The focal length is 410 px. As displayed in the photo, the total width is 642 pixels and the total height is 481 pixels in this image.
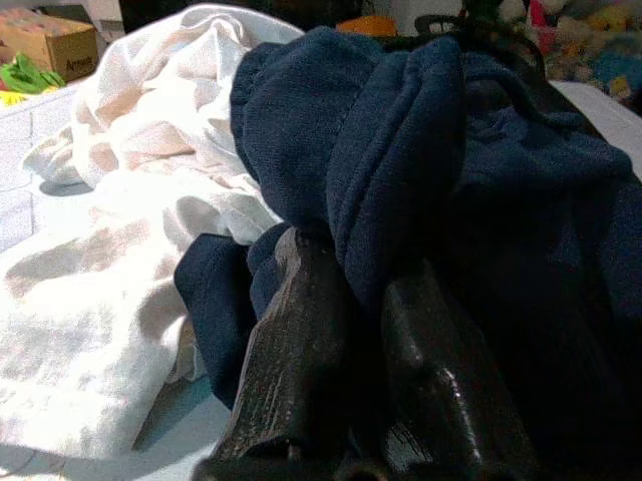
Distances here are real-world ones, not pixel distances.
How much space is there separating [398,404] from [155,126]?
8.29 inches

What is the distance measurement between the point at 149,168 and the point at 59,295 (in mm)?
95

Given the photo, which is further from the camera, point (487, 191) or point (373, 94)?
point (487, 191)

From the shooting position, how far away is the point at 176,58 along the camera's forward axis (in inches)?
9.25

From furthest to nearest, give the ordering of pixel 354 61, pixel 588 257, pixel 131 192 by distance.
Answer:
pixel 131 192 > pixel 588 257 > pixel 354 61

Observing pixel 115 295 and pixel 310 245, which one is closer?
pixel 310 245

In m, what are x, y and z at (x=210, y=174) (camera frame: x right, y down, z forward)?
(-0.051, -0.029, 0.187)

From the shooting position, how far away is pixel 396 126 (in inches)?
2.66

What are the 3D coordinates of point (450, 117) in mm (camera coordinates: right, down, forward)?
(22, -20, 69)

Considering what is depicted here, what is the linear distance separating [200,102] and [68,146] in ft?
0.414

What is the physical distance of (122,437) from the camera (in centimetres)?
13.1

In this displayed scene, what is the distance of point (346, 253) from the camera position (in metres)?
0.070

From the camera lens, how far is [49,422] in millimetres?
129

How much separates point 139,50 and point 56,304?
6.76 inches

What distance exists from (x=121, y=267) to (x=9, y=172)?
0.719 feet

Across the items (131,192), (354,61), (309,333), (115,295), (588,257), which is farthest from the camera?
(131,192)

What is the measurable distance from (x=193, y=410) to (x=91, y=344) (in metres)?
0.044

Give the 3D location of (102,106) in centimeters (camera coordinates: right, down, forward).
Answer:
(-14.0, -8.3, 25.7)

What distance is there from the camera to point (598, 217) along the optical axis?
11.6 cm

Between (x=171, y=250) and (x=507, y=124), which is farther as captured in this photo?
(x=171, y=250)

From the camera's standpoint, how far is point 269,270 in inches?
4.27

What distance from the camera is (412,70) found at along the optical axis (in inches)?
2.91

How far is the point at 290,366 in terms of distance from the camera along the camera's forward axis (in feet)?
0.188
